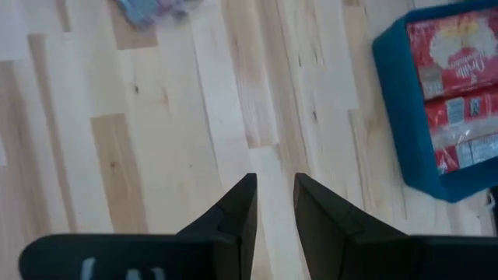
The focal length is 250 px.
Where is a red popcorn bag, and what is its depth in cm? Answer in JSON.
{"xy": [454, 41], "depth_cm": 35.1}
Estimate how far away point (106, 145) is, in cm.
29.1
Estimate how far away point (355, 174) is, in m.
0.343
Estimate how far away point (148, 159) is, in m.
0.299
